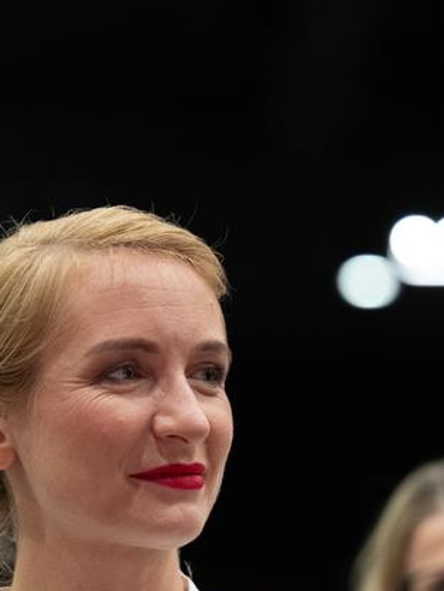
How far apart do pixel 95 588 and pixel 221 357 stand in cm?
26

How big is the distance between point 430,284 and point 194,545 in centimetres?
137

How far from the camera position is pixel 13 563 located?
3717 mm

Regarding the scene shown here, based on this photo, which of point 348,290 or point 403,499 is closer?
point 403,499

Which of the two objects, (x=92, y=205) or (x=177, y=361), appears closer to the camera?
(x=177, y=361)

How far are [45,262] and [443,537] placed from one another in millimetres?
1970

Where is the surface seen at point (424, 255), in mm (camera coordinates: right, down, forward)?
(721, -143, 11072)

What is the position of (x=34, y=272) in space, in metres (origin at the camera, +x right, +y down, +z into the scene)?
(-0.19, -0.02, 3.14)

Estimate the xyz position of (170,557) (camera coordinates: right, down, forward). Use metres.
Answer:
(-0.05, 0.26, 3.08)

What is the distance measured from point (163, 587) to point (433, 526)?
203 cm

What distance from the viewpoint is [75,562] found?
9.88 ft

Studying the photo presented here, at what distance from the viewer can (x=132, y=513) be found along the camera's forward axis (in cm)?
289

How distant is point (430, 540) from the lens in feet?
16.5

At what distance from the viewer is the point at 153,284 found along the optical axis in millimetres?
3061

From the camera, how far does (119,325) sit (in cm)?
300

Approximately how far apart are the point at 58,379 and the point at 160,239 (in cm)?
26

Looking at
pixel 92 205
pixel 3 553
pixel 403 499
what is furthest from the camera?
pixel 92 205

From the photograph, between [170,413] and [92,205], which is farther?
[92,205]

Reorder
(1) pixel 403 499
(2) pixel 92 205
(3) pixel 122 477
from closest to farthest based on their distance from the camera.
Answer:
(3) pixel 122 477 < (1) pixel 403 499 < (2) pixel 92 205

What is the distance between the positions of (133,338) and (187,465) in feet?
0.48

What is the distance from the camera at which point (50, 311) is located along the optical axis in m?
3.07

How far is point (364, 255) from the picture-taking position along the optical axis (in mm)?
10643

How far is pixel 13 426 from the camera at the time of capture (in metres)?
3.13
